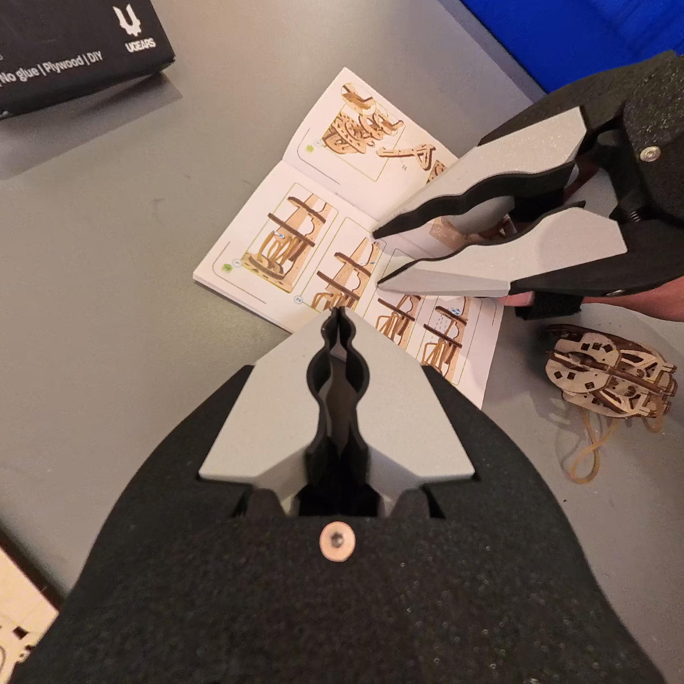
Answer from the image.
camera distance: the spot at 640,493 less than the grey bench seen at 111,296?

No

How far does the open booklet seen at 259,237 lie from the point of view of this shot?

15.2 centimeters

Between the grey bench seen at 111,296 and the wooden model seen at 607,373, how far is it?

23.9 centimeters

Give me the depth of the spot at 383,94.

20.5 centimeters

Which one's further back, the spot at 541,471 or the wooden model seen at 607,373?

The spot at 541,471

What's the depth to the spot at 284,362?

9.9 centimeters

